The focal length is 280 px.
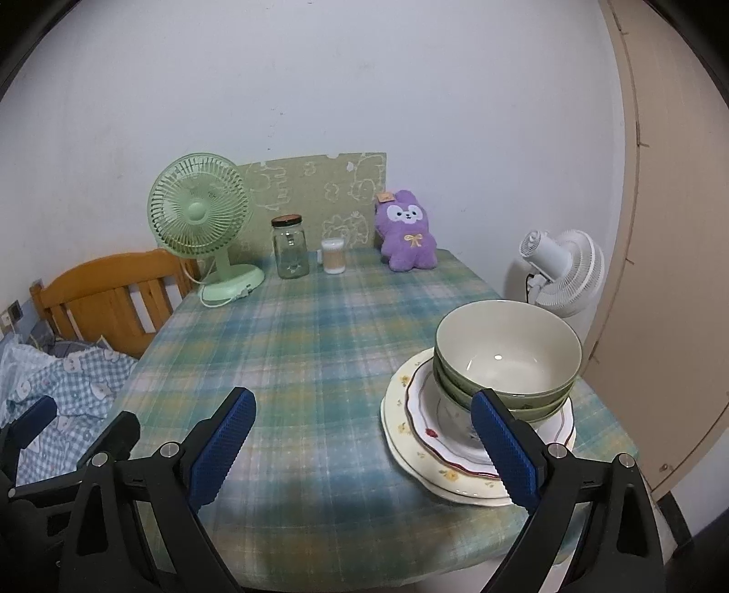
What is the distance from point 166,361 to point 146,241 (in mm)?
504

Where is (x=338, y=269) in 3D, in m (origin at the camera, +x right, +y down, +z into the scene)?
(-0.055, -0.102, 0.655)

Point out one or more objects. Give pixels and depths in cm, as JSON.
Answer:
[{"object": "white fan", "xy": [563, 274], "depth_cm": 66.5}, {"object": "plaid table", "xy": [319, 347], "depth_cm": 42.0}]

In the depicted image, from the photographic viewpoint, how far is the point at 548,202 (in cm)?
76.4

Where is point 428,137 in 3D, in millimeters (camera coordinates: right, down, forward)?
(177, -472, 636)

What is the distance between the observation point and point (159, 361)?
1.266ft

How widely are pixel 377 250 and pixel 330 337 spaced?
1.341 ft

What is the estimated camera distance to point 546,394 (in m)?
0.147

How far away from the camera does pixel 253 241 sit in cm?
71.9

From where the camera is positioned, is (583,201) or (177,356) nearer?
(177,356)

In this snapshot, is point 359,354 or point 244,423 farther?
point 359,354

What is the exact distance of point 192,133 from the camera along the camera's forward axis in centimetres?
52.9

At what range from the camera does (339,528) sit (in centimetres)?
19.1

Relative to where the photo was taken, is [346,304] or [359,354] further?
[346,304]

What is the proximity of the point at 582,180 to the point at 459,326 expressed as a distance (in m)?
1.024

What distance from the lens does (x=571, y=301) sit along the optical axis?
622 millimetres

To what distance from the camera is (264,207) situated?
677 mm

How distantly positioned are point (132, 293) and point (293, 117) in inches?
29.10
